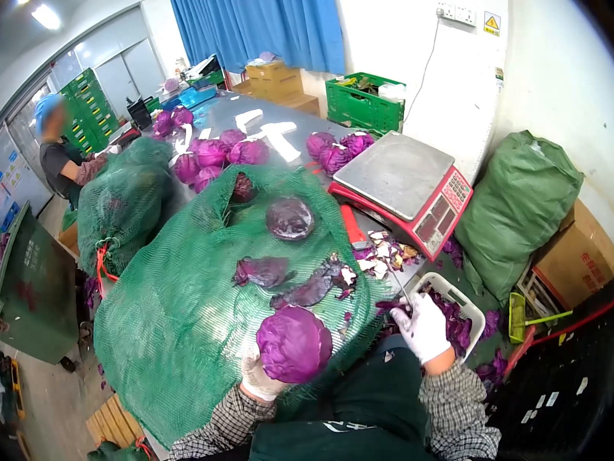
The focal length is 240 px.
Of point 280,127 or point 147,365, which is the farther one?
point 280,127

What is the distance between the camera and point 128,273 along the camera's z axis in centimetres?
42.2

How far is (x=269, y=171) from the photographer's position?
621 millimetres

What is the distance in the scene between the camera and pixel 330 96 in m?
1.458

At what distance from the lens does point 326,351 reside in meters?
0.256

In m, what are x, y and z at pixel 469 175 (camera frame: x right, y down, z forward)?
(0.853, -0.288, 0.990)

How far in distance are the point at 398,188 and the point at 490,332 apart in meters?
1.268

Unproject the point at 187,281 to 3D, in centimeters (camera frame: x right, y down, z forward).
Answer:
(-27.2, 11.6, 47.8)

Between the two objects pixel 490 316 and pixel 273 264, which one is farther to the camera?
pixel 490 316

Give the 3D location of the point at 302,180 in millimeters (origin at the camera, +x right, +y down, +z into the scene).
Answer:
(-12, -131, 606)

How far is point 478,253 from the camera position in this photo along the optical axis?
1.163 m

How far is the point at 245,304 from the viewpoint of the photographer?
497 mm

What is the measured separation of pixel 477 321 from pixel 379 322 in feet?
2.658

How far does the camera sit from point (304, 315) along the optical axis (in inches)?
10.77

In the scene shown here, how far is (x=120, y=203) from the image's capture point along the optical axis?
0.479 m

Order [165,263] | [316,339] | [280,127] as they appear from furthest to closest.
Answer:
1. [280,127]
2. [165,263]
3. [316,339]

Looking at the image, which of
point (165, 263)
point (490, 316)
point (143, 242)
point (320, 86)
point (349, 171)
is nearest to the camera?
point (165, 263)

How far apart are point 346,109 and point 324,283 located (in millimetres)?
1313

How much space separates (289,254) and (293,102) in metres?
2.227

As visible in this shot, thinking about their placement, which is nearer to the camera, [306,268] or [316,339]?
[316,339]

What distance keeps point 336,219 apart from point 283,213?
0.404ft

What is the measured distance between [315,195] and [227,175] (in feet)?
0.759

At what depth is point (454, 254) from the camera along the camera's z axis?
4.478ft
